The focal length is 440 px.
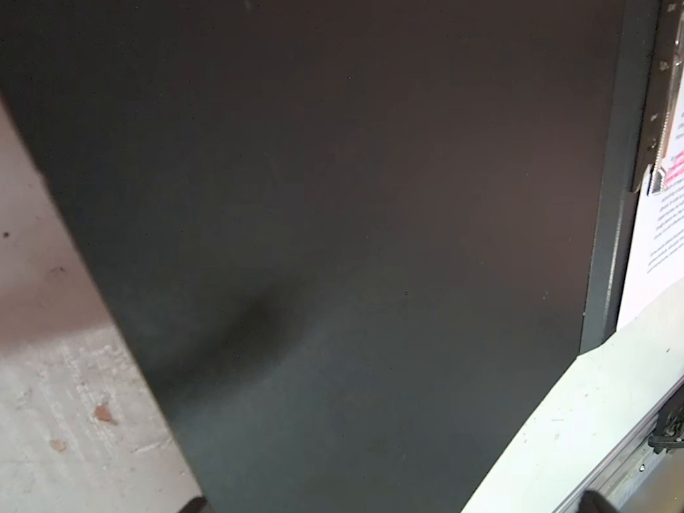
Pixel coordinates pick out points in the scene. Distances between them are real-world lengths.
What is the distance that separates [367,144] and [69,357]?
93mm

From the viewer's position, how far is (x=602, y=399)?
0.339 metres

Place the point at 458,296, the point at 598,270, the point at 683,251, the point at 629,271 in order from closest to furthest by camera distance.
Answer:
the point at 458,296
the point at 598,270
the point at 629,271
the point at 683,251

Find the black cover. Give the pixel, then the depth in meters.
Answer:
(303, 163), 0.110 meters

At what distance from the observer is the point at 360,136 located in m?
0.118

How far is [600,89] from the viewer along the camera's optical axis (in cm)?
18.8

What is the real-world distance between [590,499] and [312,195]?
9.0 cm

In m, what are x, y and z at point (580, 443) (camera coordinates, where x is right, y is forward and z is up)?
(0.204, 0.345, -0.150)

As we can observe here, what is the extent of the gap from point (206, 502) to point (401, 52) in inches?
4.37

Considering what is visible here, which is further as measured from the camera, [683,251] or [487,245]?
[683,251]

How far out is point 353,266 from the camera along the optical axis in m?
0.129

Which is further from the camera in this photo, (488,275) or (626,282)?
(626,282)

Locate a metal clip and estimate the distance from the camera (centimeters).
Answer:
(665, 88), 21.9 centimeters

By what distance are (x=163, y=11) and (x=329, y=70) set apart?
0.118 ft

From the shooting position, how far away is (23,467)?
0.121 meters

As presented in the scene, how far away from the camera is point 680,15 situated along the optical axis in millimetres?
203

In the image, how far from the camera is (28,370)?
0.115 m

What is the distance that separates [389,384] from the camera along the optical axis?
0.508 ft

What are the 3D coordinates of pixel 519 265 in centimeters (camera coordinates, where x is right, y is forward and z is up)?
(8.0, 18.8, -0.4)
